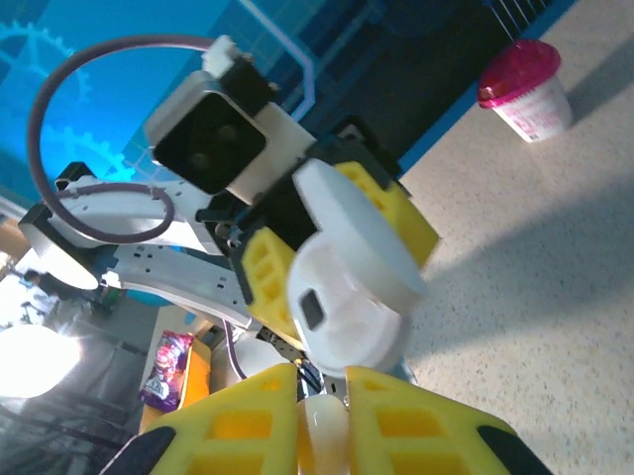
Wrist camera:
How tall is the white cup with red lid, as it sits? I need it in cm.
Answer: 11.2
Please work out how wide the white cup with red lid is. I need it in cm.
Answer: 12.4
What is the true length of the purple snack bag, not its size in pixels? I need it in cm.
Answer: 16.1
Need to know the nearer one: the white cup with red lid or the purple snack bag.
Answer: white cup with red lid
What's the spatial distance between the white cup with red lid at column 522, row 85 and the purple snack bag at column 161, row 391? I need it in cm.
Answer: 84.4
